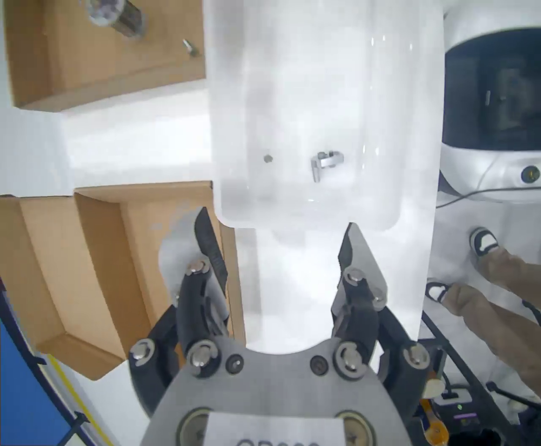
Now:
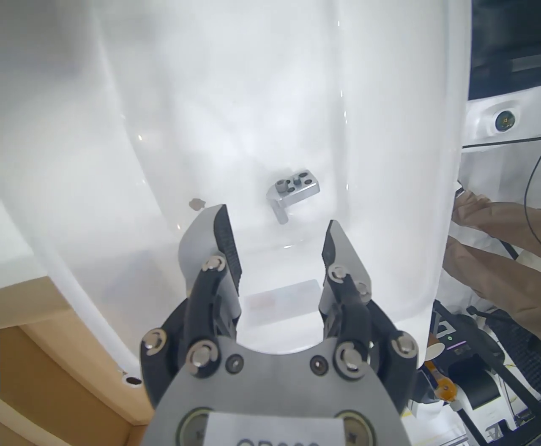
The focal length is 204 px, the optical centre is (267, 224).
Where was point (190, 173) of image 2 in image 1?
[270, 138]
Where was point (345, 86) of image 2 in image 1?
[371, 106]
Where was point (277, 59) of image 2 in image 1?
[334, 85]
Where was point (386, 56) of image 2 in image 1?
[400, 93]
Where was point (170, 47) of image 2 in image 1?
[280, 70]
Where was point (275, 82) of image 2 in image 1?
[330, 97]
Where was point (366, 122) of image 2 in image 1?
[382, 129]
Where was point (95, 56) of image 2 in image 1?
[242, 67]
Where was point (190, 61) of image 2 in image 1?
[288, 79]
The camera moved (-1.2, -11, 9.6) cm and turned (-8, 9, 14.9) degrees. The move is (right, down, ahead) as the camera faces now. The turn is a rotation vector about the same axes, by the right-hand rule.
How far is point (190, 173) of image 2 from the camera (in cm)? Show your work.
Same point in image 1: (270, 138)
Lens distortion: small
With the camera's turn undone = (270, 138) rotated by (8, -9, -14.9) degrees = (209, 107)
Disparity in y = 107 - 173 = -66 px
Pixels from centre = 107 - 224 = -117 px
Depth = (focal length * move down - pixels from centre * move ahead) / disparity = (204 * (-11) - (-117) * 9.6) / (-66) = (-2244 - (-1123.2)) / (-66) = -1120.8 / (-66) = 17.0 cm
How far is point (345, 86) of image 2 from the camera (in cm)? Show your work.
Same point in image 1: (371, 106)
Lens distortion: small
With the camera's turn undone = (371, 106) rotated by (8, -9, -14.9) degrees = (304, 52)
Disparity in x = 304 - 345 = -41 px
Pixels from centre = 304 - 267 = 37 px
Depth = (focal length * move right - pixels from centre * move ahead) / disparity = (204 * (-1.2) - 37 * 9.6) / (-41) = (-244.8 - 355.2) / (-41) = -600 / (-41) = 14.6 cm
